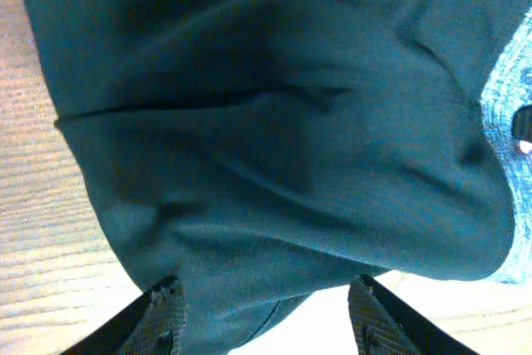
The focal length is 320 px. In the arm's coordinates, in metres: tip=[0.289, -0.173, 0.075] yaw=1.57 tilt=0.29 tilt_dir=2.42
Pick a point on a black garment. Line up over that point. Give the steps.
Black garment: pixel (269, 122)
Going straight down, the gripper lands at: (239, 210)
Error right in the image ~ 0.016 m
Error up in the image ~ 0.044 m
Image right, in the arm's axes = (cos(yaw), sin(yaw)) = (cos(1.57), sin(1.57)) = (0.001, 1.000)
Image up, in the arm's axes = (-sin(yaw), cos(yaw)) = (-1.000, 0.001)
Move = error right * image right + error up * image up = 0.016 * (0.001, 1.000) + 0.044 * (-1.000, 0.001) = (-0.044, 0.016) m
Goal = tip + move = (0.289, -0.173) + (-0.044, 0.016) = (0.245, -0.157) m
Length of the move = sqrt((-0.044)**2 + 0.016**2) = 0.047 m
Lined up already (within 0.02 m)? 0.047 >= 0.02, so no
